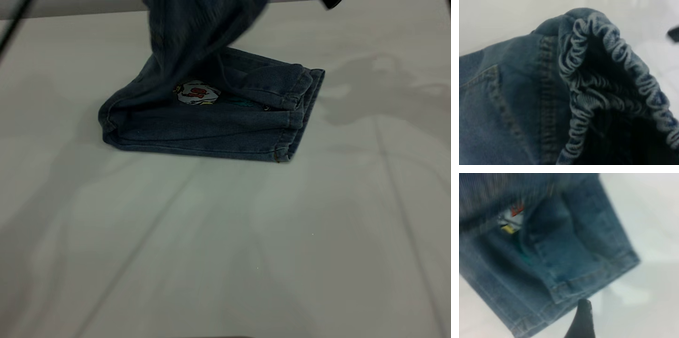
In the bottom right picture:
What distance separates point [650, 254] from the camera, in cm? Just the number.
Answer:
27.1
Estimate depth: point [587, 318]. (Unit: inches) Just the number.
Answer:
4.0
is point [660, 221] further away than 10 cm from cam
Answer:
yep
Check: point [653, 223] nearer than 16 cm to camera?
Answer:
nope
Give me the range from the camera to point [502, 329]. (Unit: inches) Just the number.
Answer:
11.4
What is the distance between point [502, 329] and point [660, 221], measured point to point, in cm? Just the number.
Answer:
25.6
